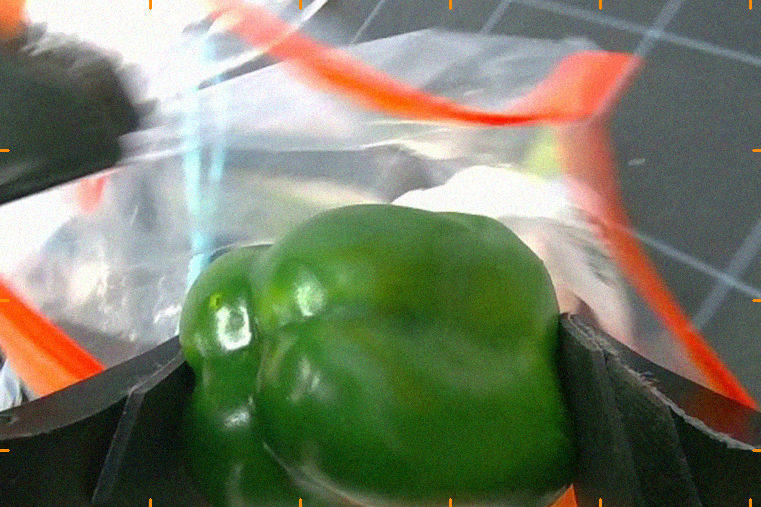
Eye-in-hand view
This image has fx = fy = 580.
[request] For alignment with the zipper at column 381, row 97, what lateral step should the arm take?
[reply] left: 2.0 cm
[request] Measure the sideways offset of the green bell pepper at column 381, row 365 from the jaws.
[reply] left: 0.2 cm
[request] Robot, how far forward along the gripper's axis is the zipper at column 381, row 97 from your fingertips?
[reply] about 26.3 cm
